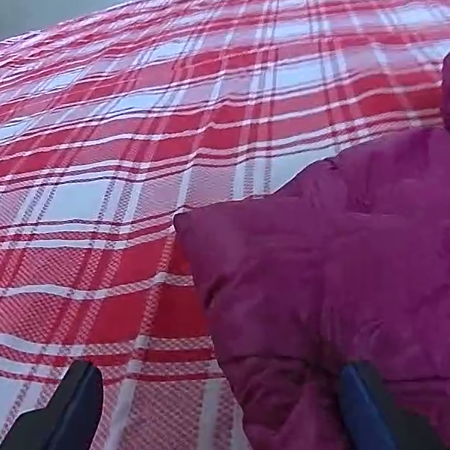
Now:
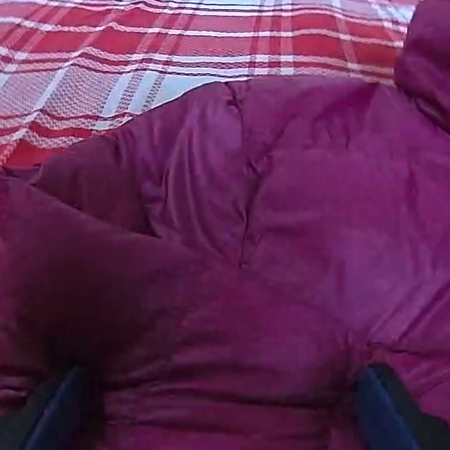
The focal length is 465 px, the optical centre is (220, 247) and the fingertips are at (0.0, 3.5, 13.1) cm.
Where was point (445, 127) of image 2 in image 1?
out of view
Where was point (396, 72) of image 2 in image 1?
[443, 115]
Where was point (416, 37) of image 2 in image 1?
[449, 85]
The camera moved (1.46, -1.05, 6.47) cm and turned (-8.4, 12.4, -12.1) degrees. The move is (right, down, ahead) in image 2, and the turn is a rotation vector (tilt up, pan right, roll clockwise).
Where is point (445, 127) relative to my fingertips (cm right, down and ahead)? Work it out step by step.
Match in image 1: out of view, so can't triangulate
Estimated depth ≈ 16.4 cm
Right of the camera ≈ 8.9 cm
Down from the camera ≈ -4.7 cm
From the fingertips = (right, down, depth) − fingertips = (8.9, -4.7, 16.4) − (0.0, 3.5, 13.1) = (8.9, -8.2, 3.3) cm
Between the fingers? no
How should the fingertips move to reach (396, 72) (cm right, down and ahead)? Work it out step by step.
Match in image 1: (443, 115)
Lens distortion: too large to triangulate
Estimated depth ≈ 18.5 cm
Right of the camera ≈ 7.8 cm
Down from the camera ≈ -7.7 cm
From the fingertips = (right, down, depth) − fingertips = (7.8, -7.7, 18.5) − (0.0, 3.5, 13.1) = (7.8, -11.2, 5.4) cm
Between the fingers? no
